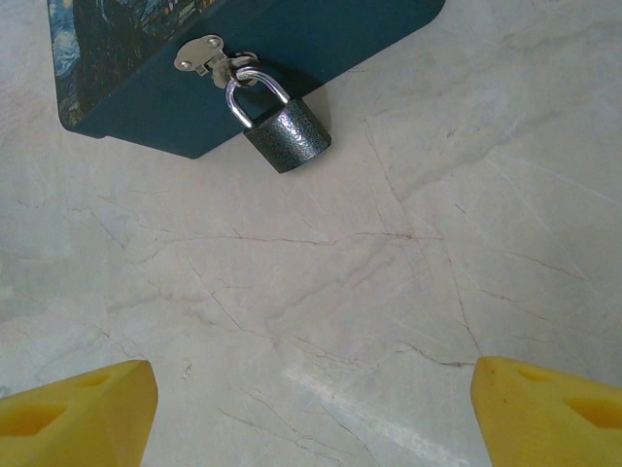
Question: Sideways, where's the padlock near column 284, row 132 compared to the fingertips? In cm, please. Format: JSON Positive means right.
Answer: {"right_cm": -1.2}

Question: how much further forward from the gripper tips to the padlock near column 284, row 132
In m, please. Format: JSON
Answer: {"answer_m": 0.108}

